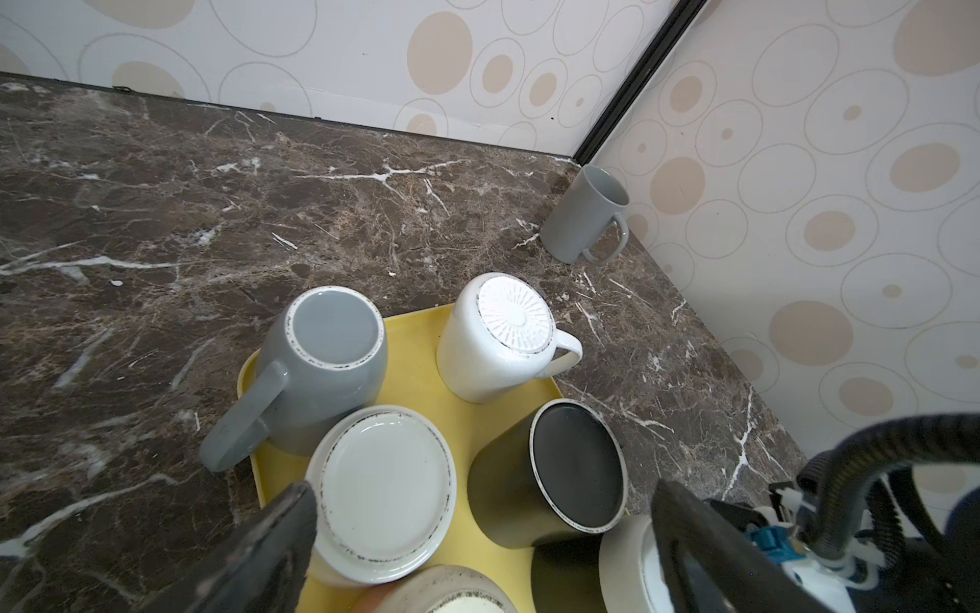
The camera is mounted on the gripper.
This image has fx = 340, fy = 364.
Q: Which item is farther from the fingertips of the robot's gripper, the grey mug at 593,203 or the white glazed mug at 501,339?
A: grey mug
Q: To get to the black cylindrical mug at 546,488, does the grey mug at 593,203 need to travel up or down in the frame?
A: down
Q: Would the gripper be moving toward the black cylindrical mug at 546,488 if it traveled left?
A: no
